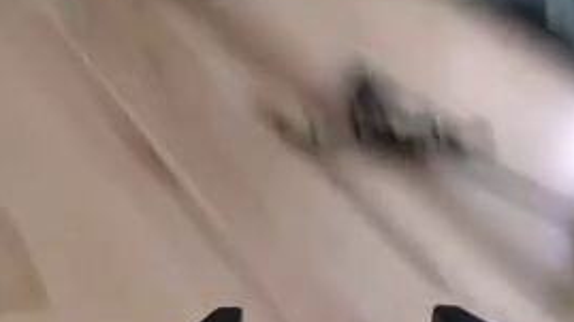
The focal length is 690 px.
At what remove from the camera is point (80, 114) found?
43.5 cm

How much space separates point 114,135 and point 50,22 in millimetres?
157

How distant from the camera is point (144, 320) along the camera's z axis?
0.997 feet

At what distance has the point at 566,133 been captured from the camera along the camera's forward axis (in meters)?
0.657

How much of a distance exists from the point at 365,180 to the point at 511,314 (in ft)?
0.434

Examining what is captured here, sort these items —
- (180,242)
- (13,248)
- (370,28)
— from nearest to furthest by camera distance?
(13,248) < (180,242) < (370,28)

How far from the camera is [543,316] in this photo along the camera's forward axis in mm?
396

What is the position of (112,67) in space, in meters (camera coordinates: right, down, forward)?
(-0.125, -0.066, 0.500)

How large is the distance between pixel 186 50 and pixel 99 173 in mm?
200

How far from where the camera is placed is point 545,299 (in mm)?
412

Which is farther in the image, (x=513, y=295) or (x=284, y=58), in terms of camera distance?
(x=284, y=58)

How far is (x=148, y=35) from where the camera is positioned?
56.4 centimetres

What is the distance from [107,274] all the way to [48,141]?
0.374 ft

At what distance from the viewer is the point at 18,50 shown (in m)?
0.483

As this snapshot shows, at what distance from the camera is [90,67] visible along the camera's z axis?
491 millimetres

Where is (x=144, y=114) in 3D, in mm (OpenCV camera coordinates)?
(-94, -30, 459)

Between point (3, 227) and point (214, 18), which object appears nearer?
point (3, 227)

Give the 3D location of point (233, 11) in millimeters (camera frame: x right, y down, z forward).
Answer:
(-50, -140, 666)

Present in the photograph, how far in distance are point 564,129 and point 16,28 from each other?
0.490 meters

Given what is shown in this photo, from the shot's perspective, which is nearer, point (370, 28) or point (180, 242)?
point (180, 242)

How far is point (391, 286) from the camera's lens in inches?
14.87

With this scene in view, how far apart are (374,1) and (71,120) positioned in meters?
0.490

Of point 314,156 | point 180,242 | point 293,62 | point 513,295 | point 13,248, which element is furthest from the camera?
point 293,62
